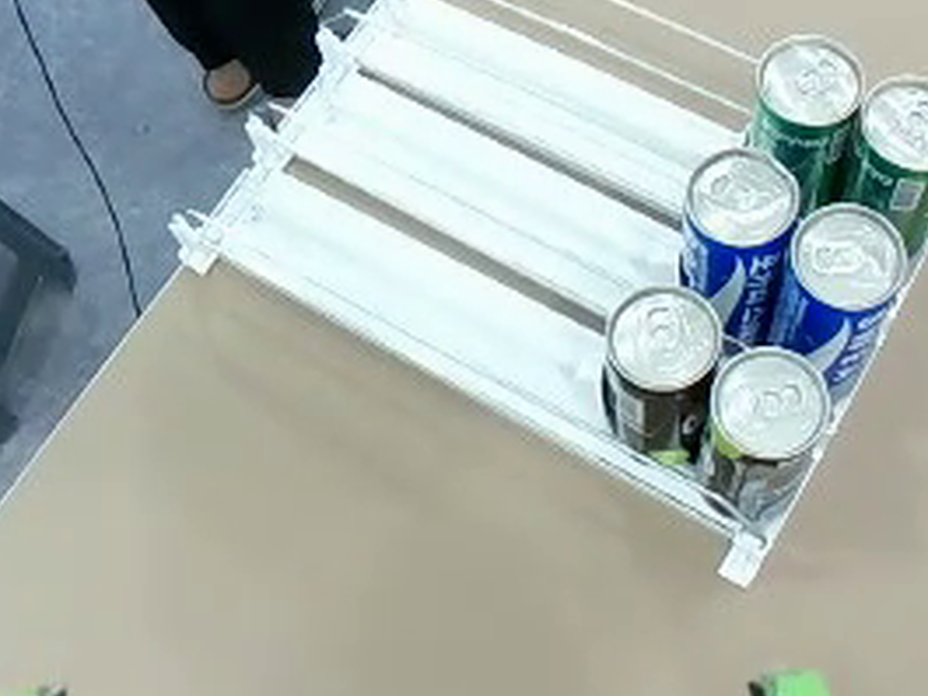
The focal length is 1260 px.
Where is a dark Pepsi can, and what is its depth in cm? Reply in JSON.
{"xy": [740, 215], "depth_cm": 55.0}
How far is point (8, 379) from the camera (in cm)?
176.7
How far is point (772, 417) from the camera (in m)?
0.530
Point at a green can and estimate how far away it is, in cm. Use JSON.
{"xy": [912, 131], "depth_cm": 55.2}
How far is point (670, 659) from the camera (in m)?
0.615
